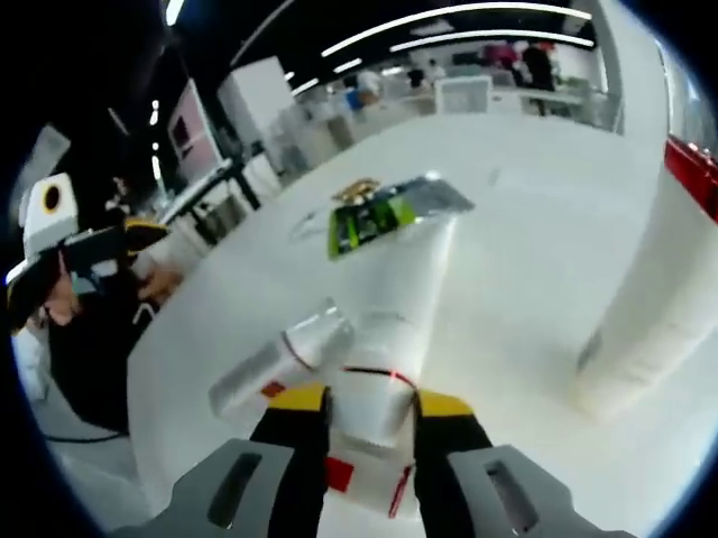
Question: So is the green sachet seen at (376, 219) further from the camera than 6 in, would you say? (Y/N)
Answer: Y.

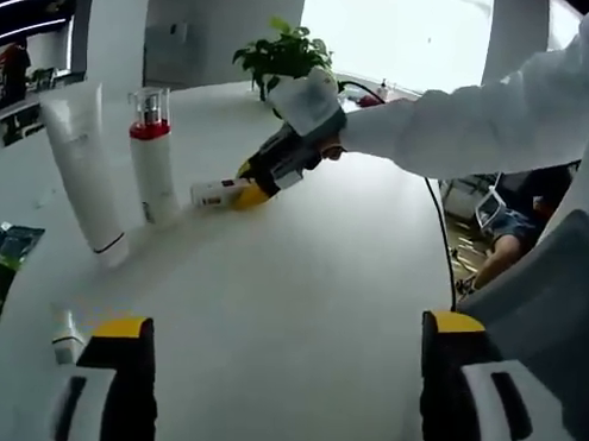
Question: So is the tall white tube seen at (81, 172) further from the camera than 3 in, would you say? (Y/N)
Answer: Y.

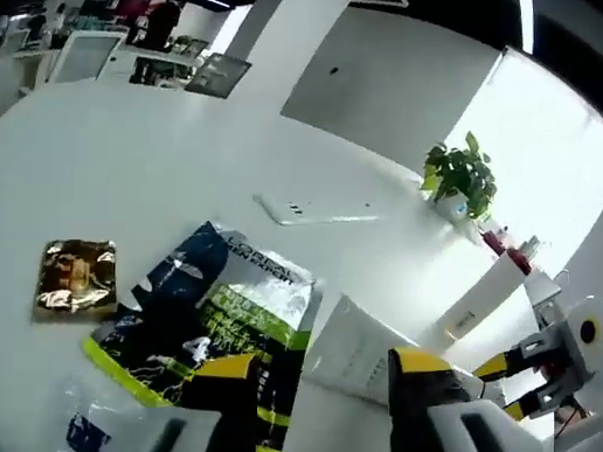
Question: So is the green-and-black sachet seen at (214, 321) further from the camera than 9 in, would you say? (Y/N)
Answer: N.

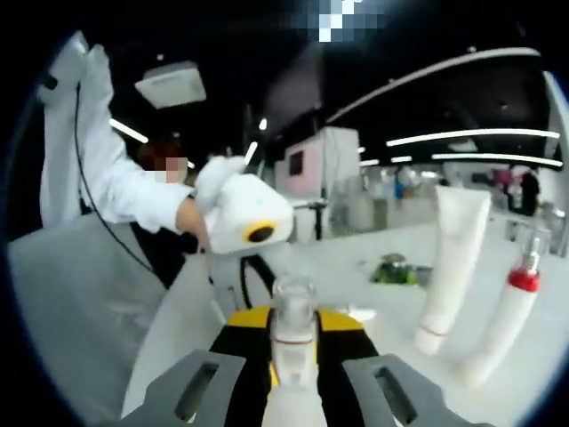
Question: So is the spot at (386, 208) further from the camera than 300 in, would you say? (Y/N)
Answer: N.

